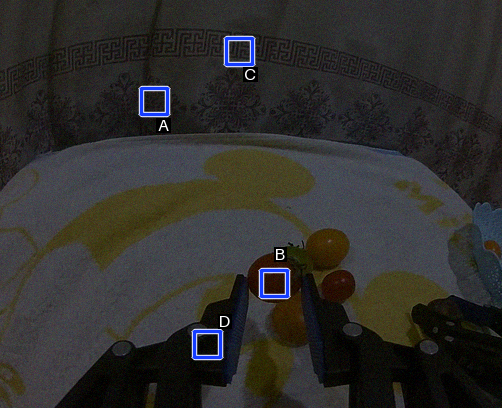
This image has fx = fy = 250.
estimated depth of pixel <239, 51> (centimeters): 38.9
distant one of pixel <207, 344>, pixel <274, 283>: pixel <274, 283>
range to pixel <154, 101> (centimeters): 40.2
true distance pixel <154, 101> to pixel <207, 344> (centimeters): 42.8
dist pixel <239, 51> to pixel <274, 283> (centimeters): 41.2
